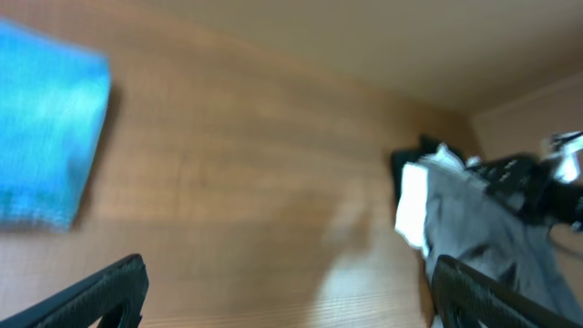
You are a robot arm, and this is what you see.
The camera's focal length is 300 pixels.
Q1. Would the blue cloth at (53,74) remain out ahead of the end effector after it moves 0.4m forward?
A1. No.

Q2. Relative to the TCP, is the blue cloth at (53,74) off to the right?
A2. No.

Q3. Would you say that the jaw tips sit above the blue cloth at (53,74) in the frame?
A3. No.

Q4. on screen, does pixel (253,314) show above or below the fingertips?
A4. Below.

